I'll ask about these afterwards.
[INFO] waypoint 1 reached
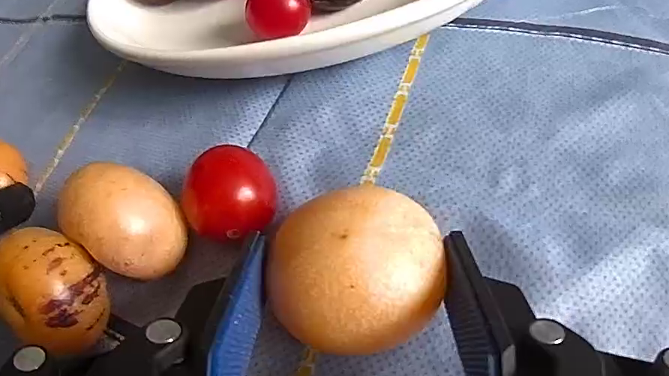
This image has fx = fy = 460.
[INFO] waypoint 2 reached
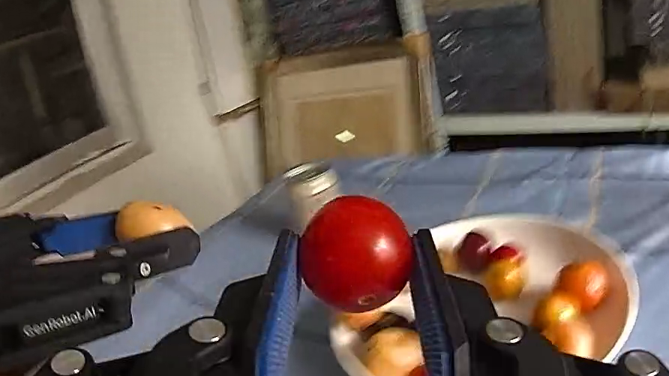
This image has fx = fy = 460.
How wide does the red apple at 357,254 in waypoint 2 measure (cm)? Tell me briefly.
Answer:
Roughly 2.9 centimeters.
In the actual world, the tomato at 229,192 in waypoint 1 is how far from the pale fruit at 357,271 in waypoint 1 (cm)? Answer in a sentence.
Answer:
My estimate is 5.0 centimeters.
